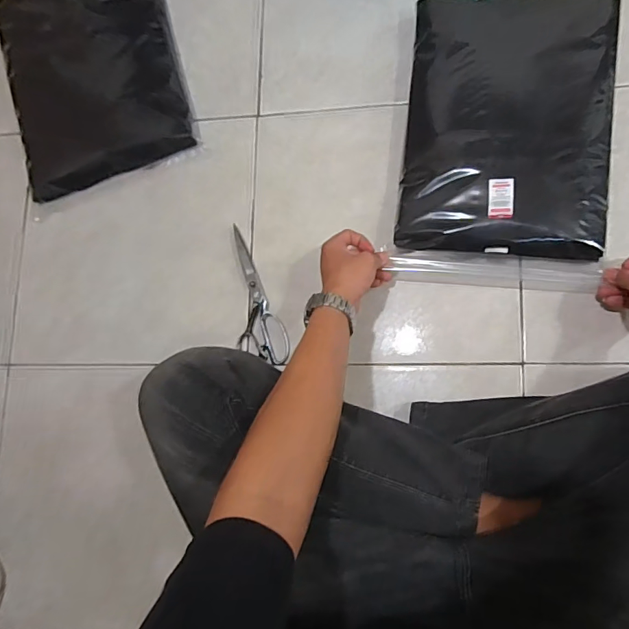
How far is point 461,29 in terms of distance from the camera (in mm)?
620

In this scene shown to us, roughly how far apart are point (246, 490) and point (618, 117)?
675 millimetres

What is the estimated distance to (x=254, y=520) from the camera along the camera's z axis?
33.4cm

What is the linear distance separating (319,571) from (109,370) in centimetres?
46.2

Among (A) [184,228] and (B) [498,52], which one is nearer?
(B) [498,52]

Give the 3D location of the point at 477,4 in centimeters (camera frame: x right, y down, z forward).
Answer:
(23.0, -42.1, 61.4)

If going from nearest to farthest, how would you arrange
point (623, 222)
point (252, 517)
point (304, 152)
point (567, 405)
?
point (252, 517) → point (567, 405) → point (623, 222) → point (304, 152)

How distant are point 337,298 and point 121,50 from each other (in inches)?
22.91

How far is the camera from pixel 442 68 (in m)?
0.628

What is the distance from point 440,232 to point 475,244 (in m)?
0.050

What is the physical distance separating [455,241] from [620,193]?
24.0 centimetres

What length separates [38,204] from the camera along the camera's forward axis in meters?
0.798

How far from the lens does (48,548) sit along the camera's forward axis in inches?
27.55

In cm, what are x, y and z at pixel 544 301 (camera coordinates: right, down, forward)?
(32.1, -1.6, 57.8)

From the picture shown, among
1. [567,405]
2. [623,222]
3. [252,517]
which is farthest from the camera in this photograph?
[623,222]

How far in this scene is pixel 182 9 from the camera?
80.6 cm

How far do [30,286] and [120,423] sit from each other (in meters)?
0.279

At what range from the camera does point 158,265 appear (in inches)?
29.18

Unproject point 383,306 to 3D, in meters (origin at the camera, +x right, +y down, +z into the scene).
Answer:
(0.104, -0.008, 0.635)

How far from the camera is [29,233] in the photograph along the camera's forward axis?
804 mm

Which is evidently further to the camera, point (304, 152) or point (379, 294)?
point (304, 152)

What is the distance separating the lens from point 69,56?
31.03 inches

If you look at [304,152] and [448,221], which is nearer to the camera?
[448,221]
